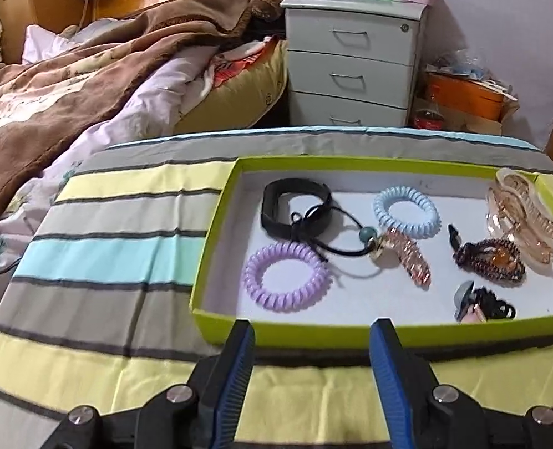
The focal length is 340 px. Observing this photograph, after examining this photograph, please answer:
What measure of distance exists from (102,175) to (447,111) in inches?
42.58

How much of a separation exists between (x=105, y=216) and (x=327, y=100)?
876mm

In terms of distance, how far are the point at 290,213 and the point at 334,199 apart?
0.128 feet

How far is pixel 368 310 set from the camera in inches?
7.84

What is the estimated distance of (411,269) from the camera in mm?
215

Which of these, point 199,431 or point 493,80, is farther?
point 493,80

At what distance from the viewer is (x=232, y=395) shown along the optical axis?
8.4cm

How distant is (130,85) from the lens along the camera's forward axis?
65.7 cm

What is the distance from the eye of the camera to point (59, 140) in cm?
53.2

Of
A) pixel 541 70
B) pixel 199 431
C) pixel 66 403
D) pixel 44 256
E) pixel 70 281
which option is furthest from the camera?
pixel 541 70

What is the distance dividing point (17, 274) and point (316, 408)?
27.6 centimetres

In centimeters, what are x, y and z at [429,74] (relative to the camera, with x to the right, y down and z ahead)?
(52.6, -54.0, 103.5)

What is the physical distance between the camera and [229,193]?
0.256m

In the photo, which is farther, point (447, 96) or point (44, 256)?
point (447, 96)

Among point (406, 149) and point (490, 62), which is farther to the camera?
point (490, 62)

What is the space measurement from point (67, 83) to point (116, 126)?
23.17 inches

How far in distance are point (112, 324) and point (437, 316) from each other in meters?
0.212

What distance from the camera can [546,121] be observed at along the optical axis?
104.3 cm

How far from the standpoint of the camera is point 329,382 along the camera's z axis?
0.170 metres

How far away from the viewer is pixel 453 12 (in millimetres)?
982

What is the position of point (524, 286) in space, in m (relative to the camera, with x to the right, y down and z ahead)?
(0.180, 0.044, 0.198)

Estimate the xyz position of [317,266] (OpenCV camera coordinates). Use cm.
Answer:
(2.7, 2.7, 21.9)

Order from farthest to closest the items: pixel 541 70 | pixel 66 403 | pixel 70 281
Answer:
pixel 541 70, pixel 70 281, pixel 66 403
